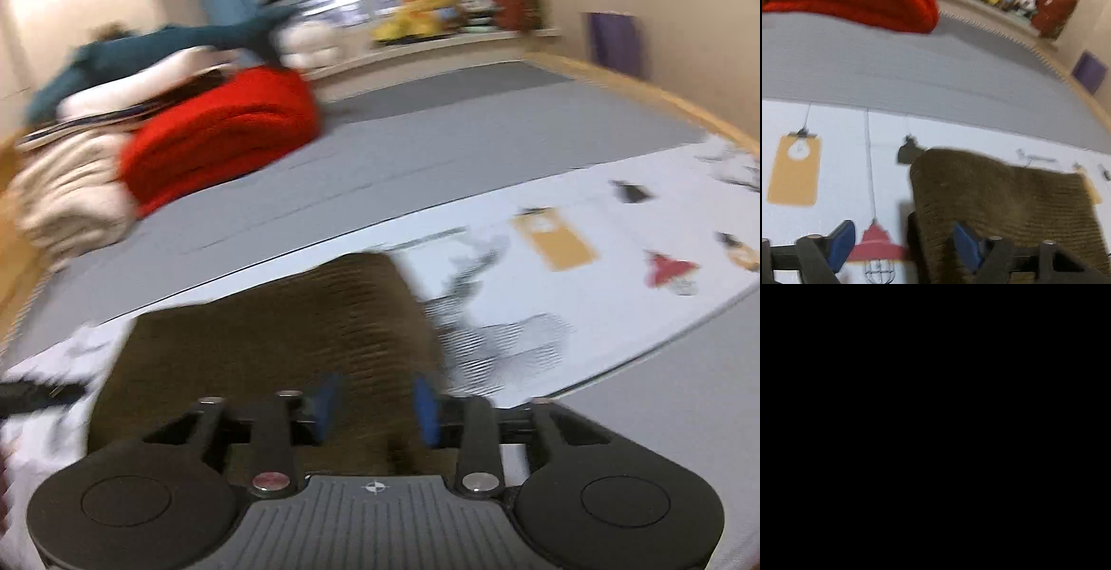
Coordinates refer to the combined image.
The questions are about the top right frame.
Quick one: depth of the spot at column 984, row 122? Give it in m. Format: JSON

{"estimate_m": 0.525}

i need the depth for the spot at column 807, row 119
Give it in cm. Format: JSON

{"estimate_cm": 33.9}

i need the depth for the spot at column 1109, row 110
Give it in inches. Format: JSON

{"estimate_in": 51.0}

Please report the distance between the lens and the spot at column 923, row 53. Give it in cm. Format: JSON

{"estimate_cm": 67.1}

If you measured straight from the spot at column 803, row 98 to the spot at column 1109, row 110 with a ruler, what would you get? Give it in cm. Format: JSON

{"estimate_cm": 164.2}

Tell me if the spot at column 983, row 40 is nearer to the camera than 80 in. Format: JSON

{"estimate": true}

